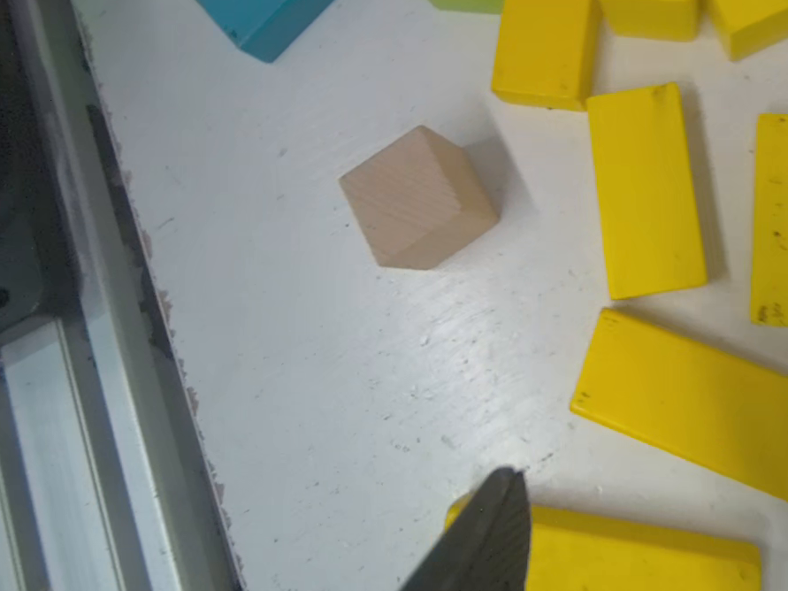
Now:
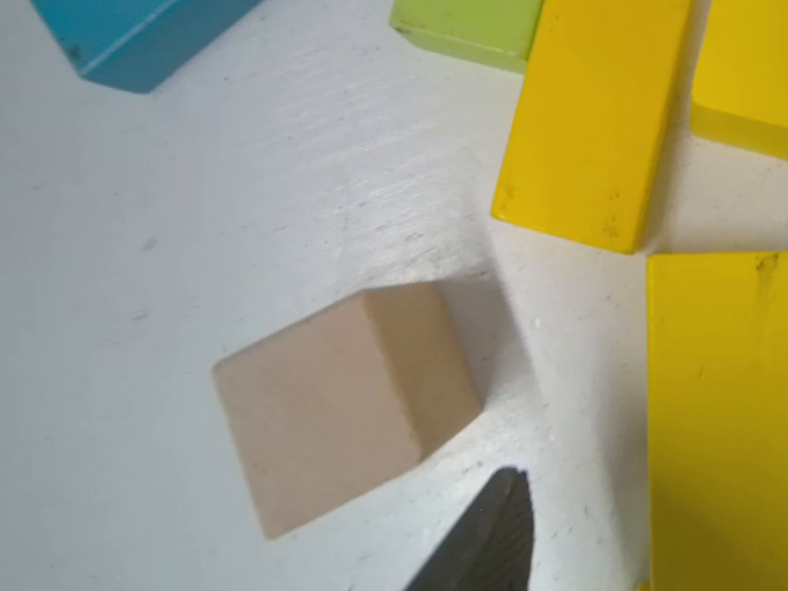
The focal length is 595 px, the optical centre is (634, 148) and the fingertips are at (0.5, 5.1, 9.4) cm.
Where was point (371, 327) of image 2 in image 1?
[427, 143]
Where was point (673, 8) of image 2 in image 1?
out of view
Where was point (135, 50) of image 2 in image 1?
[268, 29]
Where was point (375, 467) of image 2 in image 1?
[438, 217]
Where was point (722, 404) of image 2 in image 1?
[638, 177]
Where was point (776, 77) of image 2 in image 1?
out of view
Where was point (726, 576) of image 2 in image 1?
[652, 273]
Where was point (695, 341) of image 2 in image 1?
[620, 141]
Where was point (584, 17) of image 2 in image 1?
out of view
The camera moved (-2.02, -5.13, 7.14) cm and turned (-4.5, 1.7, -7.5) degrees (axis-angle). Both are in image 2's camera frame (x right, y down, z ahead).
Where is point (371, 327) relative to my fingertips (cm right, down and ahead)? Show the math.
In image 1: (427, 143)
Lens distortion: small
Corrected for the turn = (427, 143) rotated by (4.5, -1.7, 7.5) degrees = (411, 67)
Shift in y = 67 - 327 = -260 px
Pixels from centre = 67 - 148 = -81 px
Depth = (focal length · move down - pixels from centre · move ahead) / shift = (595 · (-5.13) - (-81) · 7.14) / (-260) = (-3052.35 - (-578.34)) / (-260) = -2474.01 / (-260) = 9.5 cm
Right of the camera ≈ -4.2 cm
Down from the camera ≈ 2.7 cm
Offset = (right, down, depth) - fingertips = (-4.2, 2.7, 9.5) - (0.5, 5.1, 9.4) = (-4.7, -2.4, 0.1) cm
Between the fingers? no
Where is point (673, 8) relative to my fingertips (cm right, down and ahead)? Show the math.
In image 1: out of view, so can't triangulate
Depth ≈ 12.1 cm
Right of the camera = (x - centre x) · depth / focal length = (673 - 634) · 12.1 / 595 = 0.8 cm
Down from the camera = (y - centre y) · depth / focal length = (8 - 148) · 12.1 / 595 = -2.8 cm
Offset = (right, down, depth) - fingertips = (0.8, -2.8, 12.1) - (0.5, 5.1, 9.4) = (0.3, -7.9, 2.7) cm
Between the fingers? no
